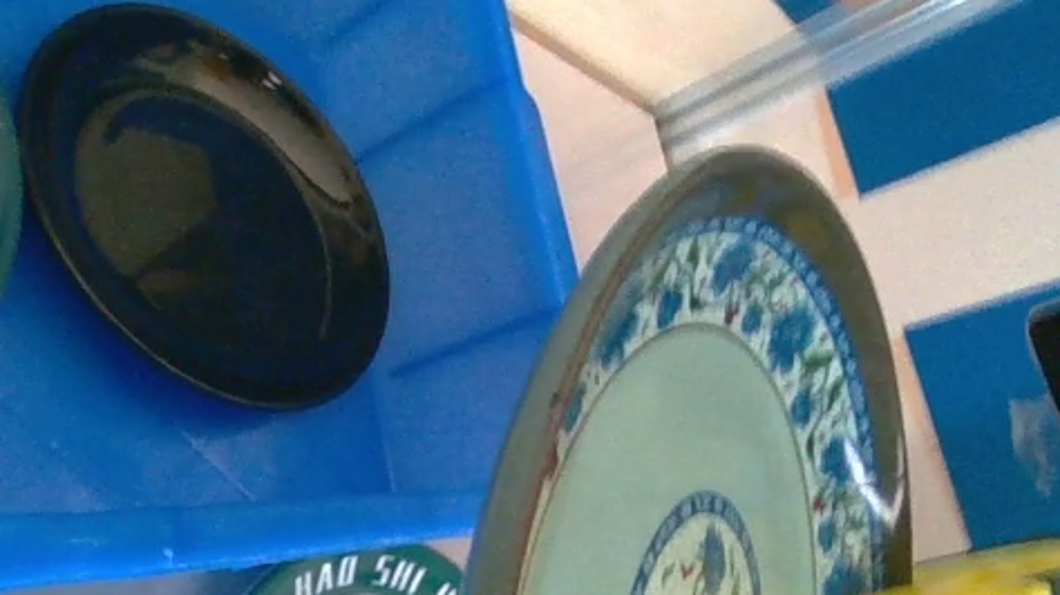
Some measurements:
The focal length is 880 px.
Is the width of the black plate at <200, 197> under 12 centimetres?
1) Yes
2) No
2
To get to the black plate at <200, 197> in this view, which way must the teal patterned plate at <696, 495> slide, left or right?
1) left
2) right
1
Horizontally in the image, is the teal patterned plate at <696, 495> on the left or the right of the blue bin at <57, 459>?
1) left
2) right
2
